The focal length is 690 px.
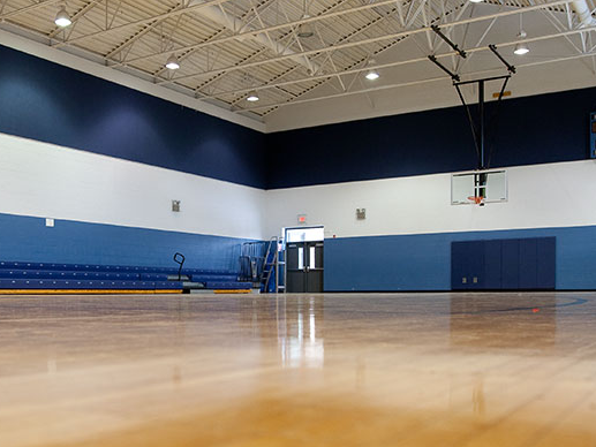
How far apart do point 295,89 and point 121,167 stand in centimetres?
516

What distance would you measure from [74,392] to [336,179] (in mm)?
16567

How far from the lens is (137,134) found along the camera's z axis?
45.4ft

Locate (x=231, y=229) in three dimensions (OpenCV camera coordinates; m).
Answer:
(-1.61, 0.16, 16.33)

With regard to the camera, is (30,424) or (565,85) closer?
(30,424)

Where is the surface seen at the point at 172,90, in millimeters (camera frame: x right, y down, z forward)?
(-2741, -2869, 14878)

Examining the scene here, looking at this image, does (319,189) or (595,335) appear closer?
(595,335)

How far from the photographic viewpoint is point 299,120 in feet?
57.5

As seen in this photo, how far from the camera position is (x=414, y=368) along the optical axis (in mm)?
719

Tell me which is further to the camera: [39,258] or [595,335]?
[39,258]

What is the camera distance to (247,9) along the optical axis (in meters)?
12.4

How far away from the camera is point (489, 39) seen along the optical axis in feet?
49.5

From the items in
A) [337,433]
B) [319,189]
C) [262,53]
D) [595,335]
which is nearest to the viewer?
[337,433]

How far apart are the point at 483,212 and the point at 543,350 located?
1499 cm

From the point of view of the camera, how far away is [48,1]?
1002cm

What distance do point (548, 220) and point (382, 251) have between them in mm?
3576

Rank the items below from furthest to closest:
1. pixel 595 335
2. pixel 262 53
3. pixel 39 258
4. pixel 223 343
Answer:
pixel 262 53 > pixel 39 258 > pixel 595 335 > pixel 223 343

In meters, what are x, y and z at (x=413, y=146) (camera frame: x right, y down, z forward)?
(2.58, -1.74, 16.27)

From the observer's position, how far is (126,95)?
1369 cm

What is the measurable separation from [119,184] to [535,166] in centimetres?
859

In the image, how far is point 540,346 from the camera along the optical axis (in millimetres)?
1056

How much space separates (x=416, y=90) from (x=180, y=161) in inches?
222

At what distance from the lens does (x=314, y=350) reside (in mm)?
952
